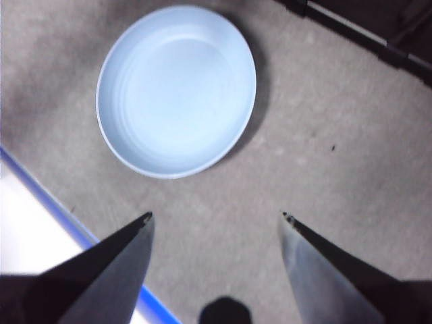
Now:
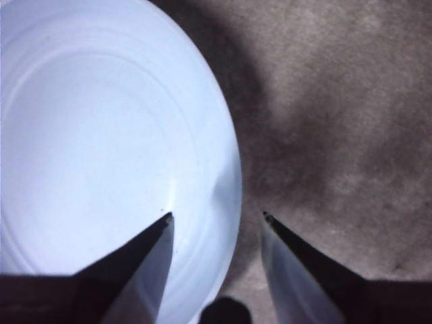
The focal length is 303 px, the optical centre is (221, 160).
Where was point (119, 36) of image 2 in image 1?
[208, 34]
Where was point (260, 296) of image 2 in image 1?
[256, 149]
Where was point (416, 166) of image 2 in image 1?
[323, 93]
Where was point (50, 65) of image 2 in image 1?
[168, 45]
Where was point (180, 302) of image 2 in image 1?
[221, 146]
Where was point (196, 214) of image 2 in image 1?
[232, 112]
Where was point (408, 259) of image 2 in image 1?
[318, 129]
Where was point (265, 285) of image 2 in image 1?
[259, 144]
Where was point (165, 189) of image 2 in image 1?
[218, 102]
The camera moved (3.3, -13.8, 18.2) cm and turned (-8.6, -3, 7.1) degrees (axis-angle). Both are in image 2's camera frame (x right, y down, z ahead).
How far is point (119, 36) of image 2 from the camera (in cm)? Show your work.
In image 1: (208, 34)
Lens distortion: small
Without the rotation = (208, 34) rotated by (8.6, 3, -7.1) degrees = (204, -21)
Disparity in x = 204 − 119 = 85 px
Pixels from centre = 204 − 221 = -17 px
Depth = (focal length × move right − pixels from centre × move ahead) / disparity = (303 × 3.3 − (-17) × 18.2) / 85 = (999.9 − (-309.4)) / 85 = 1309.3 / 85 = 15.4 cm
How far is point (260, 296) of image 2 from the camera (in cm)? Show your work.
In image 1: (256, 149)
Lens distortion: small
Without the rotation = (256, 149) rotated by (8.6, 3, -7.1) degrees = (268, 97)
Disparity in y = 97 − 296 = -199 px
Pixels from centre = 97 − 160 = -63 px
Depth = (focal length × move down − pixels from centre × move ahead) / disparity = (303 × (-13.8) − (-63) × 18.2) / (-199) = (-4181.4 − (-1146.6)) / (-199) = -3034.8 / (-199) = 15.3 cm
